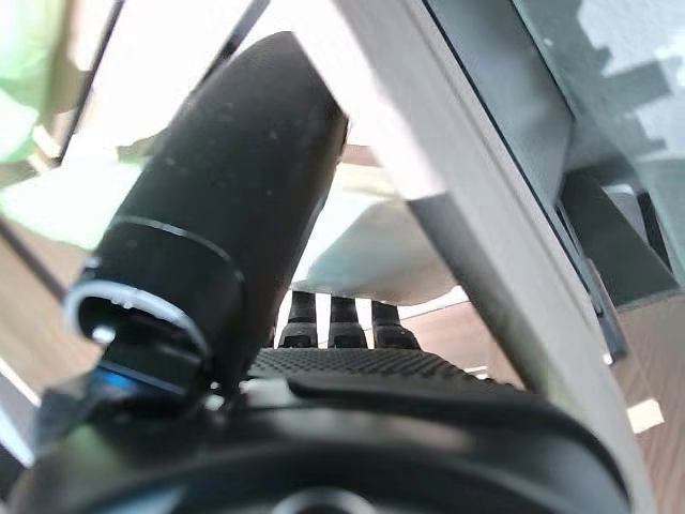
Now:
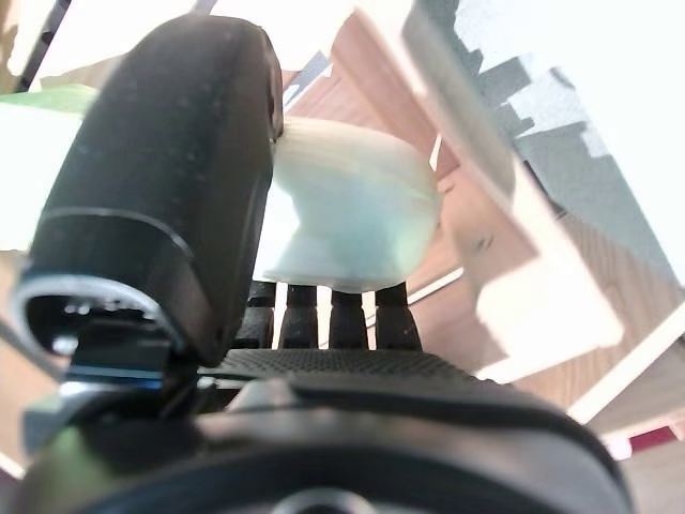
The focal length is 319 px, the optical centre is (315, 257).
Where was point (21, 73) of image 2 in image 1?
[84, 81]
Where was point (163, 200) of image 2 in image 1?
moved
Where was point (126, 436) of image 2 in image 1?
on the gripper
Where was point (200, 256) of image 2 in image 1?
on the gripper
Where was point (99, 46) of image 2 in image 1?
[148, 64]
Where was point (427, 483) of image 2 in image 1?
on the gripper
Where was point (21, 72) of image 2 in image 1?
[84, 80]
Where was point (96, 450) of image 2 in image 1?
on the gripper
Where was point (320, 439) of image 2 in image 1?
on the gripper
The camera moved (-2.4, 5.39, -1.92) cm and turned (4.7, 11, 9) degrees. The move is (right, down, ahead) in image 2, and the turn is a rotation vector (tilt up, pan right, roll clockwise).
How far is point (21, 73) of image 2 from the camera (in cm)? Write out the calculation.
Same point in image 1: (84, 81)
Lens distortion: small
With the camera's turn undone = (84, 81) rotated by (-4.7, -11, -9) degrees = (-42, 133)
Parallax in x = -42 - 21 = -63 px
Pixels from centre = -42 - 315 = -357 px
Depth = (focal length * move right - pixels from centre * move ahead) / parallax = (319 * (-2.4) - (-357) * (-1.92)) / (-63) = (-765.6 - 685.44) / (-63) = -1451.04 / (-63) = 23.0 cm
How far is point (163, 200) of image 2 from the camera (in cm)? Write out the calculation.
Same point in image 1: it moved, so can't triangulate
Depth ≈ 4.9 cm
